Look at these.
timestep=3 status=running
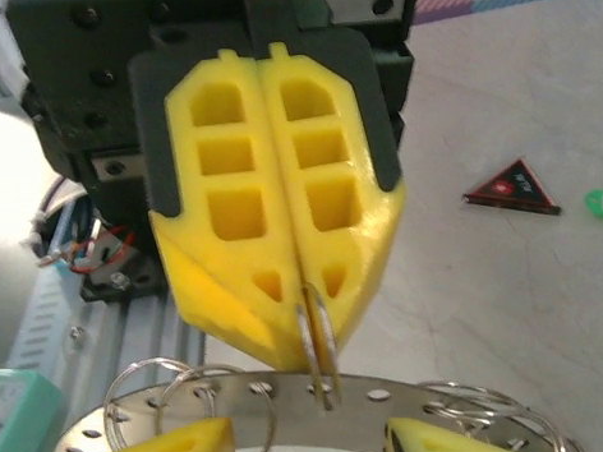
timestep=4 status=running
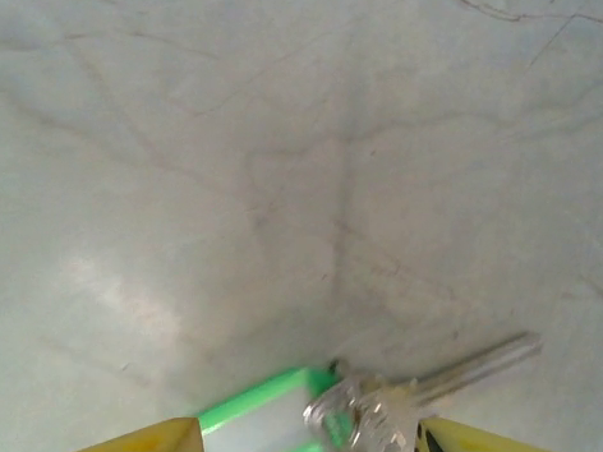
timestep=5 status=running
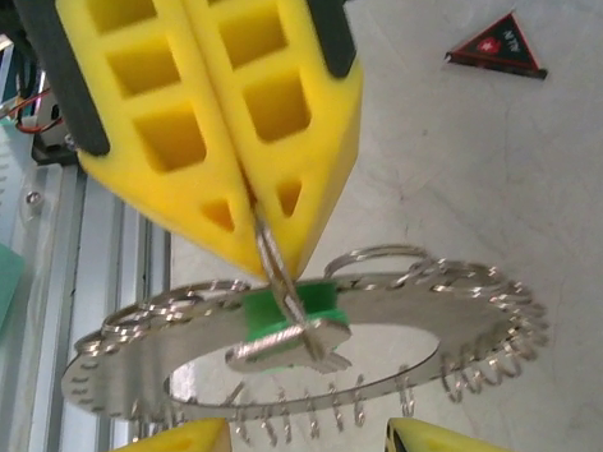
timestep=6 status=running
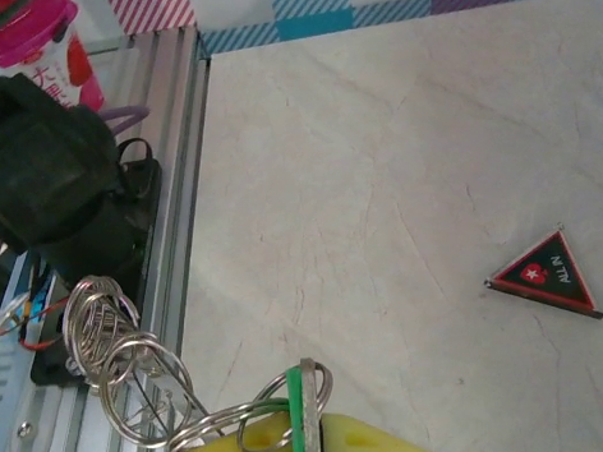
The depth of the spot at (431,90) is 45 centimeters.
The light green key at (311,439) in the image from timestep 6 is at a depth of 7 centimeters.
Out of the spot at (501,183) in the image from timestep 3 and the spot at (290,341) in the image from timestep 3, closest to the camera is the spot at (290,341) in the image from timestep 3.
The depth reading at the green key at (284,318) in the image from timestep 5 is 9 centimeters.
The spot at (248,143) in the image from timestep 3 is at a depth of 10 centimeters.
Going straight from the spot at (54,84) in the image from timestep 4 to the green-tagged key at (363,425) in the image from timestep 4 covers 10 centimeters.
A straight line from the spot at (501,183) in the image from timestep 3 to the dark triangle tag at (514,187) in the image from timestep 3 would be 1 centimeter long.
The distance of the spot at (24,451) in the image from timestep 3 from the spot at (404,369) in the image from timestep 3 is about 23 centimeters.
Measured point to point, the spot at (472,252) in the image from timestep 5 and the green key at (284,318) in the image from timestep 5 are 23 centimeters apart.
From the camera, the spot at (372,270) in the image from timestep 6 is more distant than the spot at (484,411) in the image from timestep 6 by 7 centimeters.
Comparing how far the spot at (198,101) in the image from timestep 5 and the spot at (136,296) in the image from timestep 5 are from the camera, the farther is the spot at (136,296) in the image from timestep 5.
